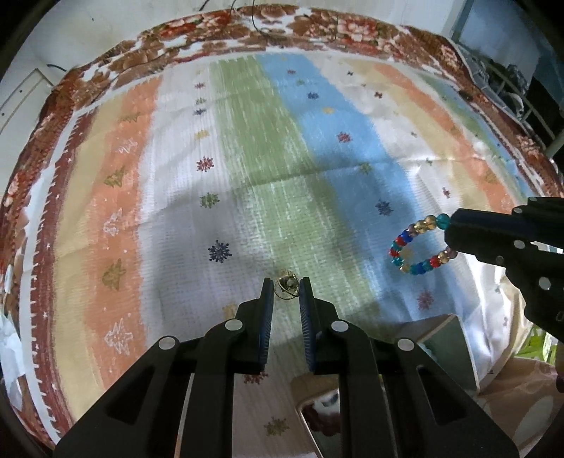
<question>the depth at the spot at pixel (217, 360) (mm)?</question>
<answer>Maybe 59 millimetres.</answer>
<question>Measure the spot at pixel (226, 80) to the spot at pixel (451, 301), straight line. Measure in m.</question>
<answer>They're about 0.504 metres apart.</answer>
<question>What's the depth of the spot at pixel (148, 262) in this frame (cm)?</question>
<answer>18.8 centimetres from the camera.</answer>
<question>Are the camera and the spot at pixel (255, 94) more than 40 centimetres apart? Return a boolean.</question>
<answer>False</answer>
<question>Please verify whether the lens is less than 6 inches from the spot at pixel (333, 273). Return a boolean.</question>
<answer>False</answer>
